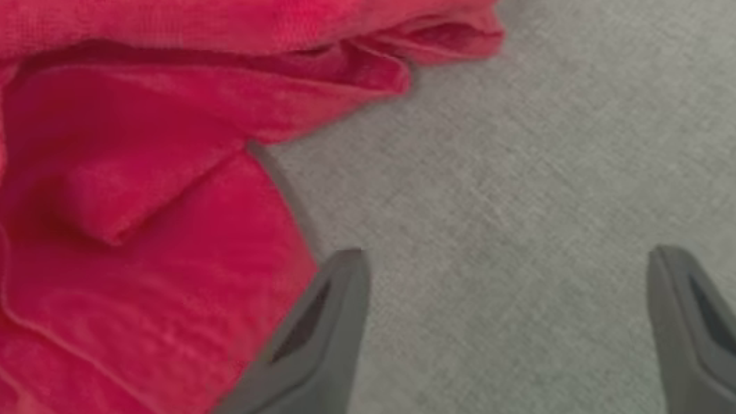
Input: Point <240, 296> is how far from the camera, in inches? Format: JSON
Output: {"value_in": 6.8}
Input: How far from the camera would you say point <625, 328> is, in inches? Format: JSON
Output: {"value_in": 7.0}
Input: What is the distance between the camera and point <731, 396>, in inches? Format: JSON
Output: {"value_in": 2.9}
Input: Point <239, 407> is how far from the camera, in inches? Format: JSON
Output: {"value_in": 3.1}
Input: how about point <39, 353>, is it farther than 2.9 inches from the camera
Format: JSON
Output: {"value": true}
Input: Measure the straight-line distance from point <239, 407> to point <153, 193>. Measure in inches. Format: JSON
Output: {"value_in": 4.2}
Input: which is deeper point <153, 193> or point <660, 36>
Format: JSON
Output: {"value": "point <660, 36>"}
